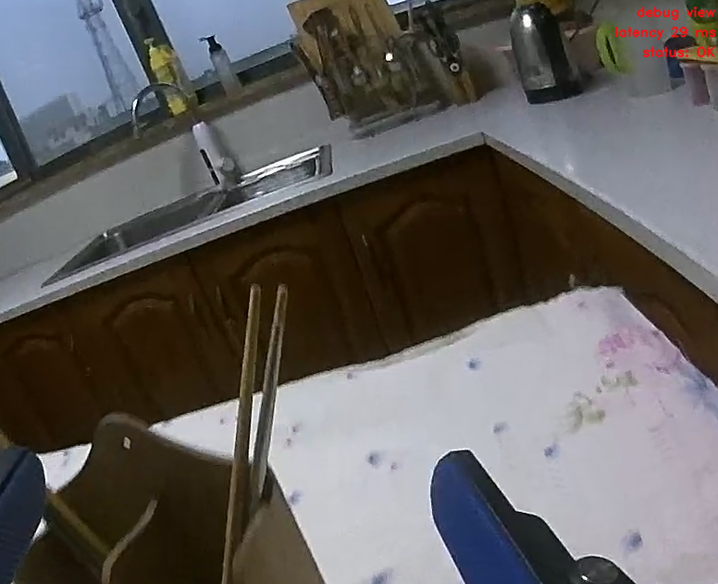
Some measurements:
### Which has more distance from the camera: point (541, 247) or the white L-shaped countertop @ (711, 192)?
point (541, 247)

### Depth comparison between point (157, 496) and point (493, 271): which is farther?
point (493, 271)

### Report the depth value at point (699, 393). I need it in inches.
15.2

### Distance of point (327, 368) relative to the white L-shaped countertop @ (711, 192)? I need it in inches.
40.1

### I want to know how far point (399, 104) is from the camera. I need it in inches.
61.2

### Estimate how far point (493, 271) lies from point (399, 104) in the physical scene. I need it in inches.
21.9

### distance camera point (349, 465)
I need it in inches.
18.1

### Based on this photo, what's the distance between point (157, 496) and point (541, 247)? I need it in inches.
38.1

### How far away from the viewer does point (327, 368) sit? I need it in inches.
55.1

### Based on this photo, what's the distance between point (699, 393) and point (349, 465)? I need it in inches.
11.6

